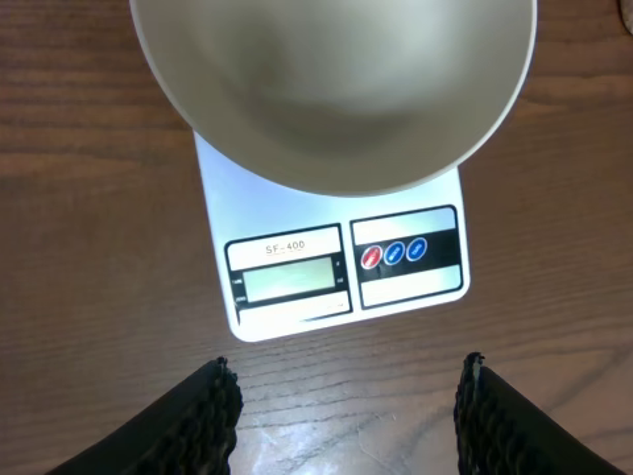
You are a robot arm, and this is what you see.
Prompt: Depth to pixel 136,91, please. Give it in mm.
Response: It's roughly 263 millimetres from the lens.

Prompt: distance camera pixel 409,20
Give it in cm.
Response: 23.4 centimetres, roughly.

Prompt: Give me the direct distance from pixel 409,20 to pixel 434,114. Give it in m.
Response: The distance is about 0.058 metres.

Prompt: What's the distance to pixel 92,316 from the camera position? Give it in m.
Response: 0.262 metres, roughly.

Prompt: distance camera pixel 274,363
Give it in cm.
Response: The depth is 27.2 centimetres.

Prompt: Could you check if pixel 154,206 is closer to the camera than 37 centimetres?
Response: yep

